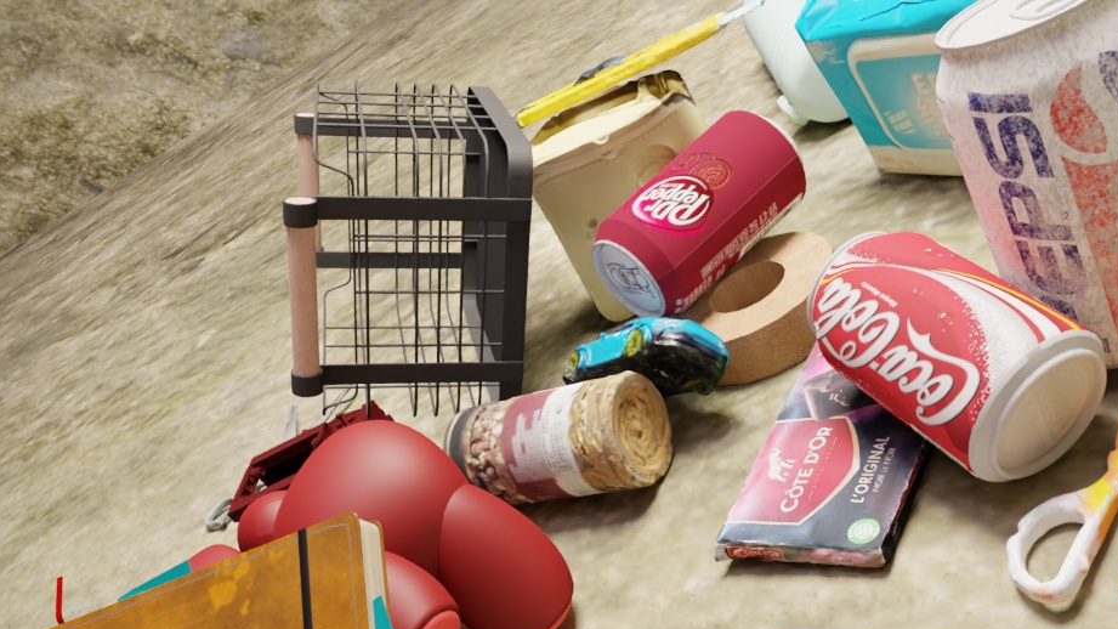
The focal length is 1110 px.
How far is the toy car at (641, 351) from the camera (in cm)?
56.4
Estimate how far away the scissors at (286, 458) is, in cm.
77.3
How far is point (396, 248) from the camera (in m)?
0.633
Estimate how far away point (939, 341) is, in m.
0.395
